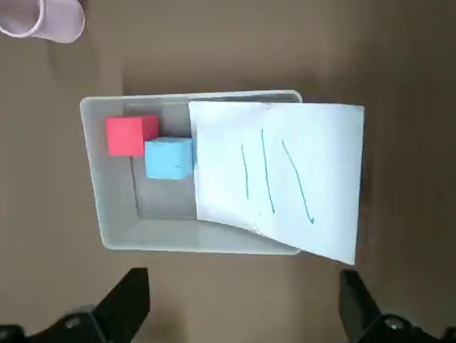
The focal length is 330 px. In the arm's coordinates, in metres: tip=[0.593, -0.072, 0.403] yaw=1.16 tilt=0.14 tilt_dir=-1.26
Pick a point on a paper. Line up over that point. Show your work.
Paper: pixel (277, 171)
Spot straight below the gripper: (284, 155)
Offset right in the image ≈ -0.010 m
Offset up in the image ≈ -0.026 m
Image right, in the arm's axes = (cos(yaw), sin(yaw)) = (cos(1.16), sin(1.16)) = (0.399, 0.917)
Image up, in the arm's axes = (-sin(yaw), cos(yaw)) = (-0.917, 0.399)
Move = offset right * image right + offset up * image up = -0.010 * (0.399, 0.917) + (-0.026) * (-0.917, 0.399) = (0.020, -0.020) m
Goal = tip + move = (0.593, -0.072) + (0.020, -0.020) = (0.613, -0.092) m
Distance to move = sqrt(0.020^2 + (-0.020)^2) = 0.028 m
Already lined up (within 0.02 m)? 0.028 >= 0.02, so no
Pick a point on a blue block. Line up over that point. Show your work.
Blue block: pixel (167, 154)
Spot straight below the gripper: (284, 155)
Offset right in the image ≈ -0.186 m
Offset up in the image ≈ -0.006 m
Image right, in the arm's axes = (cos(yaw), sin(yaw)) = (cos(1.16), sin(1.16)) = (0.399, 0.917)
Image up, in the arm's axes = (-sin(yaw), cos(yaw)) = (-0.917, 0.399)
Move = offset right * image right + offset up * image up = -0.186 * (0.399, 0.917) + (-0.006) * (-0.917, 0.399) = (-0.069, -0.173) m
Goal = tip + move = (0.593, -0.072) + (-0.069, -0.173) = (0.524, -0.245) m
Distance to move = sqrt((-0.069)^2 + (-0.173)^2) = 0.186 m
Already lined up (within 0.02 m)? 0.186 >= 0.02, so no
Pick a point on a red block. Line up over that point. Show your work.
Red block: pixel (126, 132)
Spot straight below the gripper: (284, 155)
Offset right in the image ≈ -0.250 m
Offset up in the image ≈ 0.031 m
Image right, in the arm's axes = (cos(yaw), sin(yaw)) = (cos(1.16), sin(1.16)) = (0.399, 0.917)
Image up, in the arm's axes = (-sin(yaw), cos(yaw)) = (-0.917, 0.399)
Move = offset right * image right + offset up * image up = -0.250 * (0.399, 0.917) + 0.031 * (-0.917, 0.399) = (-0.128, -0.217) m
Goal = tip + move = (0.593, -0.072) + (-0.128, -0.217) = (0.465, -0.289) m
Distance to move = sqrt((-0.128)^2 + (-0.217)^2) = 0.252 m
Already lined up (within 0.02 m)? 0.252 >= 0.02, so no
